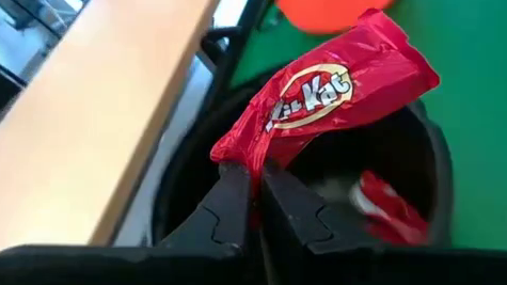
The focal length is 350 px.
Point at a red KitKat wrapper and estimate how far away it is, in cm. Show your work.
Location: (364, 74)
Opposite edges: (234, 161), (407, 44)
Apparent span = √((407 - 234)² + (161 - 44)²) = 209 px
Physical span ≈ 6.0 cm
Distance = focal length · physical span / apparent span = 350 · 6.0 / 209 = 10.0 cm
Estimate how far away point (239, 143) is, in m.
0.103
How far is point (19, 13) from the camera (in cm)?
365.1
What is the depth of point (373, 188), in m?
0.266
